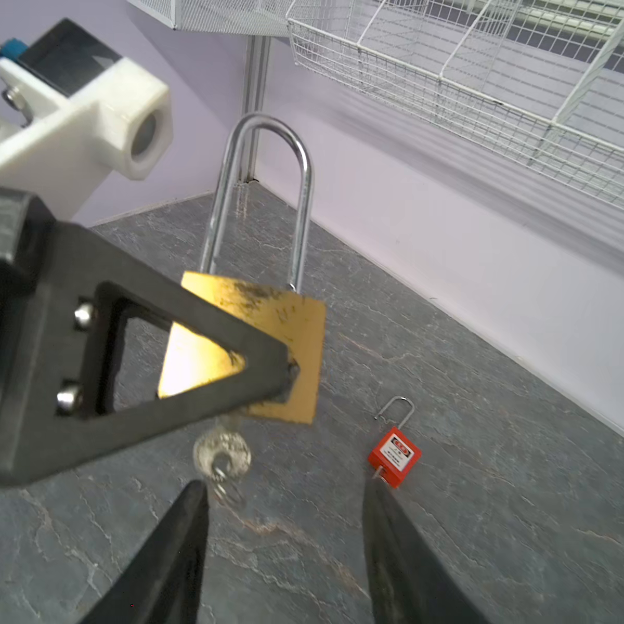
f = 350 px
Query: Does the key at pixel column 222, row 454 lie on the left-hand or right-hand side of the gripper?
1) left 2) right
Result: 1
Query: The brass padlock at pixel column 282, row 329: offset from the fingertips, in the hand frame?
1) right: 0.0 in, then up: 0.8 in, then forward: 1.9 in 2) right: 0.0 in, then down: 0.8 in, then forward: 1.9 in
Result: 1
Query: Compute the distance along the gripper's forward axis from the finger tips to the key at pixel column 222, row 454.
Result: 1.0 in
